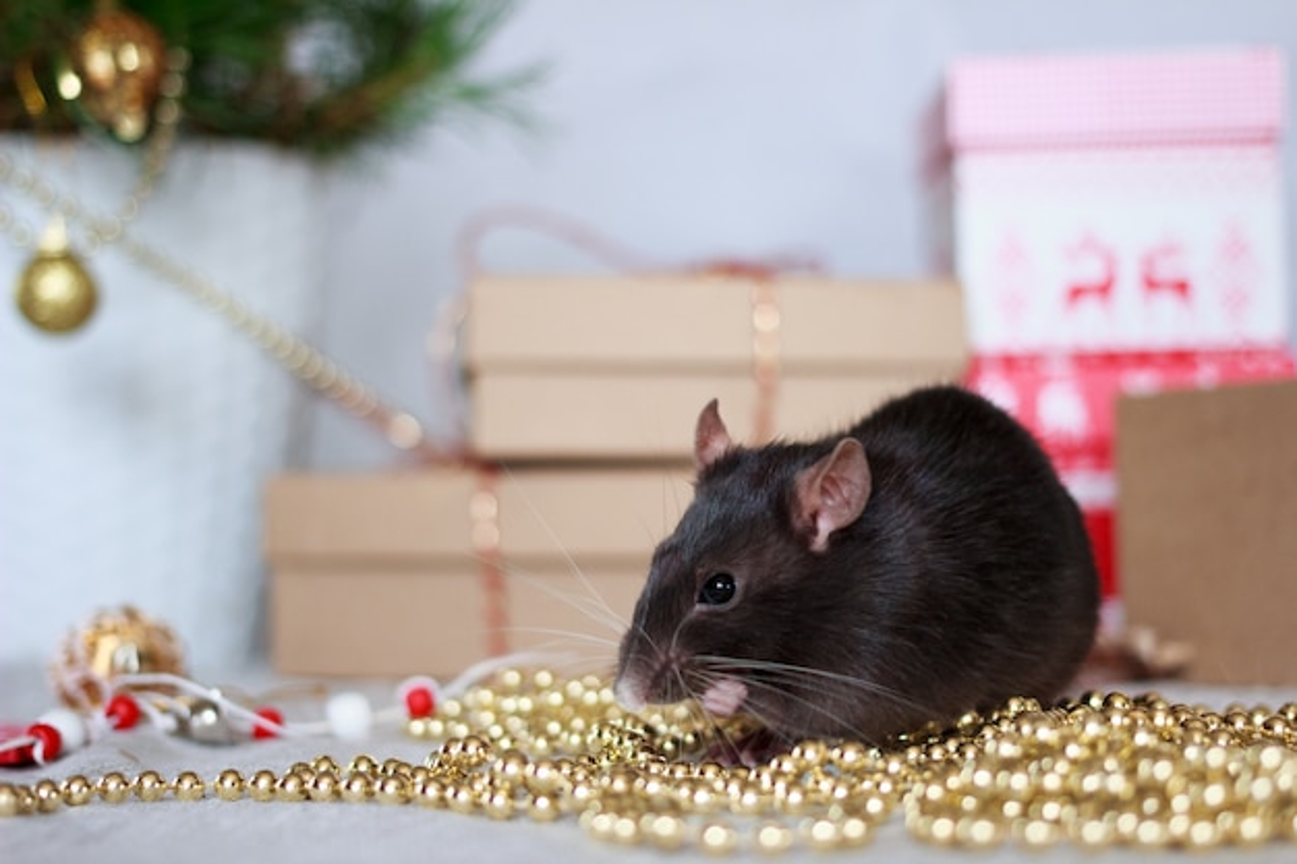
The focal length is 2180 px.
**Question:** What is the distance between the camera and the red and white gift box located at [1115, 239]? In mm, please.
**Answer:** 817 mm or so.

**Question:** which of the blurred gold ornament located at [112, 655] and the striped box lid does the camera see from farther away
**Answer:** The striped box lid lies farther out.

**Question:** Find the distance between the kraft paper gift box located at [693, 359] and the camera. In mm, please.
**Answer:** Roughly 789 mm from the viewpoint.

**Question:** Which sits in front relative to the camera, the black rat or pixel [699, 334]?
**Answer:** Pretty sure it's the black rat.

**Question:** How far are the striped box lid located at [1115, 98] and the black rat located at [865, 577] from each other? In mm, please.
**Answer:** Just about 282 mm.

